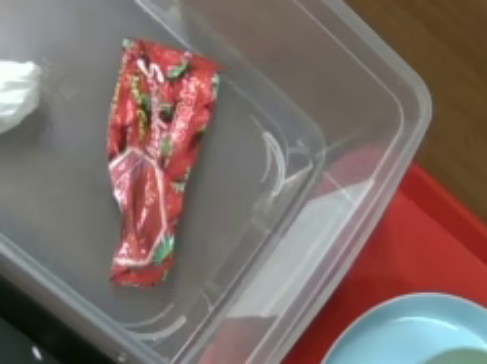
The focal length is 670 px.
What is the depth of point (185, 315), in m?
0.352
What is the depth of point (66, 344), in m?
0.316
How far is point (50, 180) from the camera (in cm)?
34.0
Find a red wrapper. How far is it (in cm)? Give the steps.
Location: (164, 95)
Endpoints: (106, 157), (188, 175)
Span in pixels = sqrt((188 - 106)^2 + (175 - 157)^2) = 84 px
Physical span ≈ 4.3 cm
Depth = focal length * physical span / span in pixels = 670 * 4.3 / 84 = 34.3 cm
